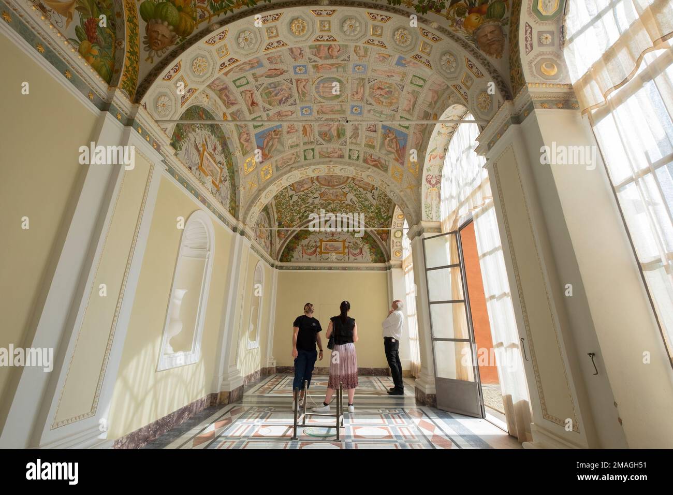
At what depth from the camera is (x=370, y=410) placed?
19.5ft

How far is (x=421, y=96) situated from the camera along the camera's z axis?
6215mm

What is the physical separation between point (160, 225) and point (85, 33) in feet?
8.20

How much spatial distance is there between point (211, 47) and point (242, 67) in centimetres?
123

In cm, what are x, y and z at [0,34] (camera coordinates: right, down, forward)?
(-286, -181, 241)

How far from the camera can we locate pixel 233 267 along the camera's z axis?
7.43 meters

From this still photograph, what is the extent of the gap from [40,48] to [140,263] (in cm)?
243

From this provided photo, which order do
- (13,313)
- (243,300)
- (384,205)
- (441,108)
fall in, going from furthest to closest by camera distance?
(384,205), (243,300), (441,108), (13,313)

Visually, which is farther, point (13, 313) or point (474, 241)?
point (474, 241)

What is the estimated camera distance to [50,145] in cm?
277

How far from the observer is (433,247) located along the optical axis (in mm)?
7000

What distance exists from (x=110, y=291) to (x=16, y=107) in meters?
1.96

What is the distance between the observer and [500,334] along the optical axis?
447cm

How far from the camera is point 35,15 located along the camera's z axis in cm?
267

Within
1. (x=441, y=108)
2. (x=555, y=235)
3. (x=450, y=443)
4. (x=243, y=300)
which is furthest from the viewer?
(x=243, y=300)

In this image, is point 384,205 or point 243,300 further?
point 384,205

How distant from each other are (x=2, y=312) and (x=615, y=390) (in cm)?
520

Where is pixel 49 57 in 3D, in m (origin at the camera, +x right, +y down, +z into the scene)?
(-2.84, -1.88, 2.81)

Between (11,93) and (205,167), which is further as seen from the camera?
(205,167)

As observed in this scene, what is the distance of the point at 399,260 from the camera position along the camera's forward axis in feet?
42.6

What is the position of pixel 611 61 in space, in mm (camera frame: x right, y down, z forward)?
(2620, -1767, 2693)

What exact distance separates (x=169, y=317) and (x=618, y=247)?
6.17m

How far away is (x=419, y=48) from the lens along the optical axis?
15.8ft
